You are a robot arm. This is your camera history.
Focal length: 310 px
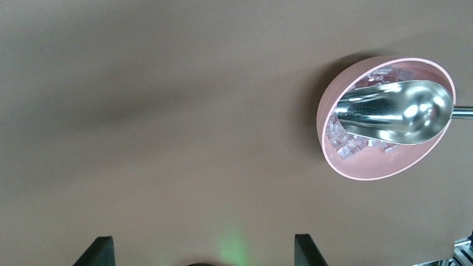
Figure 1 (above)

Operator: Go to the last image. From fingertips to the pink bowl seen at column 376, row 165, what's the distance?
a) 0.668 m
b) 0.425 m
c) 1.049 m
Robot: b)
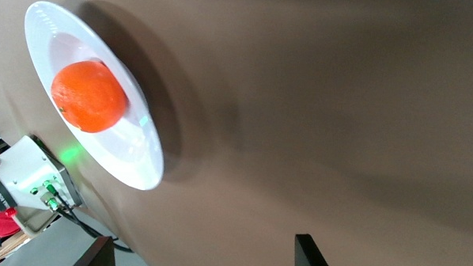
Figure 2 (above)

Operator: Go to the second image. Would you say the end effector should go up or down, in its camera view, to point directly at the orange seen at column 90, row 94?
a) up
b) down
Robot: a)
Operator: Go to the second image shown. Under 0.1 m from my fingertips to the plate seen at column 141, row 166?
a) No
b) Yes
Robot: a)
